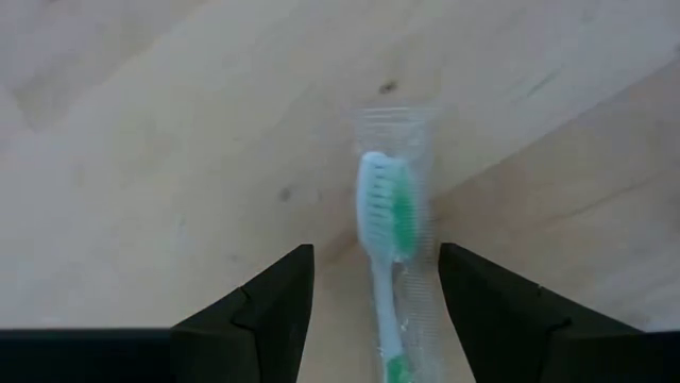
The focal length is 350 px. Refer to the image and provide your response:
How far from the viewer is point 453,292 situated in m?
0.095

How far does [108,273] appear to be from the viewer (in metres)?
0.137

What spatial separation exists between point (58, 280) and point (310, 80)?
13.1 centimetres

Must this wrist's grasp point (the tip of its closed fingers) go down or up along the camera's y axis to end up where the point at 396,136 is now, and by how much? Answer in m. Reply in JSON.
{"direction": "up", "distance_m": 0.039}

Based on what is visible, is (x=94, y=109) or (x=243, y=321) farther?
(x=94, y=109)

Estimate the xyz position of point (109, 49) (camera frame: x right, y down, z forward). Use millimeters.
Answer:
(-85, -53, 125)

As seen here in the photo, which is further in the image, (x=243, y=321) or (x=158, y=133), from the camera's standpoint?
(x=158, y=133)

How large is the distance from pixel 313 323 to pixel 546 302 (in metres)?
0.085

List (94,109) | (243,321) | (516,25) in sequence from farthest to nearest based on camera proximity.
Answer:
(94,109)
(516,25)
(243,321)

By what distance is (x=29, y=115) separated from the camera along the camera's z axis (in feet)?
0.432

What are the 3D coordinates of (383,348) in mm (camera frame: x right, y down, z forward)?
(15, 56, 125)

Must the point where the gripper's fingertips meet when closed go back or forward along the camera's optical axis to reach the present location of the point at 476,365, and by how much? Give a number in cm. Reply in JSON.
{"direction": "back", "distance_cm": 2.7}

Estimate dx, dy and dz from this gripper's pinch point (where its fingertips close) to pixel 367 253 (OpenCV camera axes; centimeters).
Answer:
(-0.2, 0.2, 1.2)

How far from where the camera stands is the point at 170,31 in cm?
12.1

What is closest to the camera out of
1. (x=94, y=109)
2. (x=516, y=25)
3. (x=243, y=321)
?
(x=243, y=321)

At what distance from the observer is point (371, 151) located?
118mm

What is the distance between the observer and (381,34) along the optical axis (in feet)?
0.371

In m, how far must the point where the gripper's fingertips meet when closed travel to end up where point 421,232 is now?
0.020

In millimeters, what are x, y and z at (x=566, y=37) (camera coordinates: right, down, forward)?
(70, -49, 107)

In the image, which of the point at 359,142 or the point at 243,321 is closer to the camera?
the point at 243,321

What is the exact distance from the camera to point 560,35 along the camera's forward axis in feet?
0.351

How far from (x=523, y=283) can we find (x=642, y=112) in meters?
0.078

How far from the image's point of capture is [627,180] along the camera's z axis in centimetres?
11.0

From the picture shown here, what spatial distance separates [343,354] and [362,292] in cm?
2.6

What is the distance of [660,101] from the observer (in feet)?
0.349

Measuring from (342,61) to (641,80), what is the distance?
94 mm

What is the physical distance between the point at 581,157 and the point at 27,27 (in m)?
0.202
